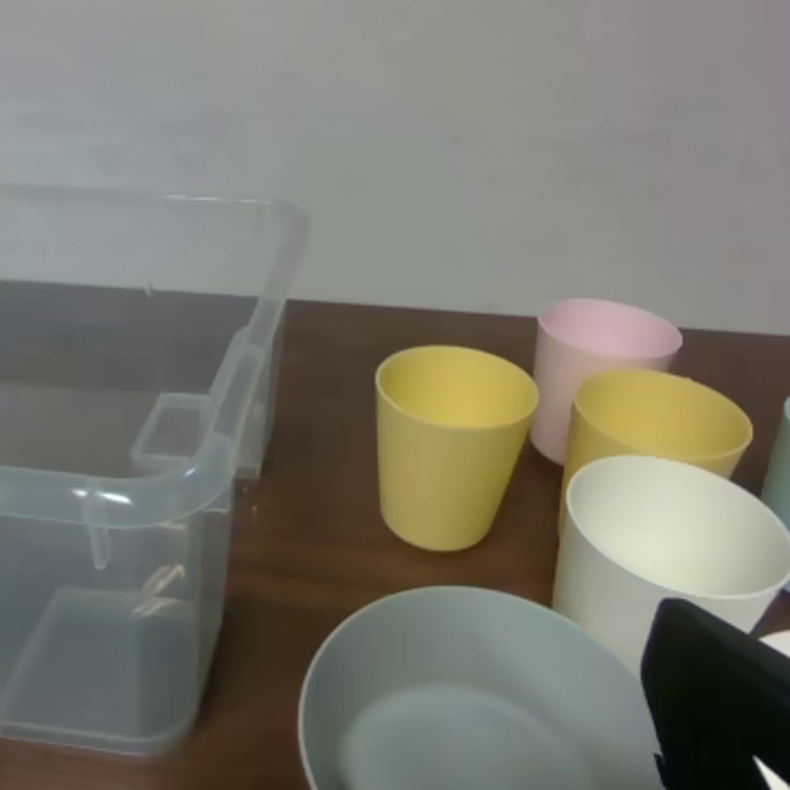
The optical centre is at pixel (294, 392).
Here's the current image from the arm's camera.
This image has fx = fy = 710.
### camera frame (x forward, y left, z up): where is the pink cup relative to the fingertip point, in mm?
(326, -188, 71)

